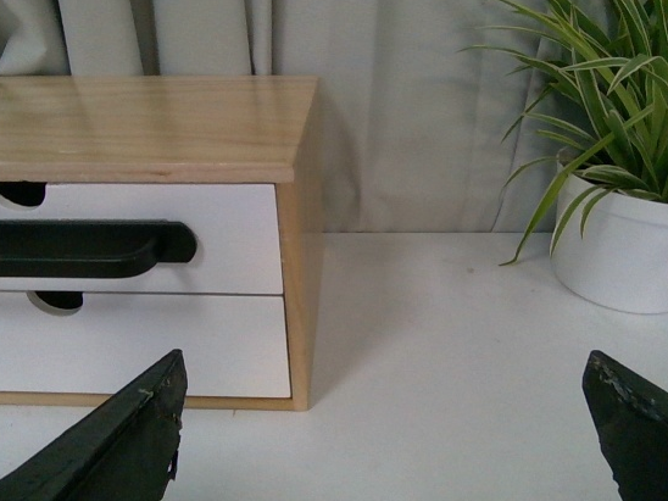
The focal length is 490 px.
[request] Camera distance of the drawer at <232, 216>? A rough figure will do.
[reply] 12 inches.
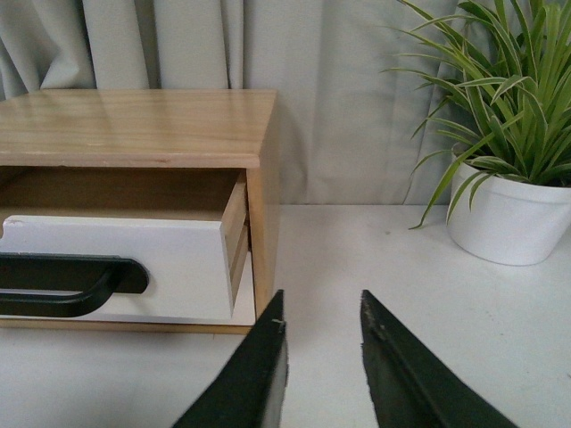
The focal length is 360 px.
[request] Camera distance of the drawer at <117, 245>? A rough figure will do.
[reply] 9 inches.
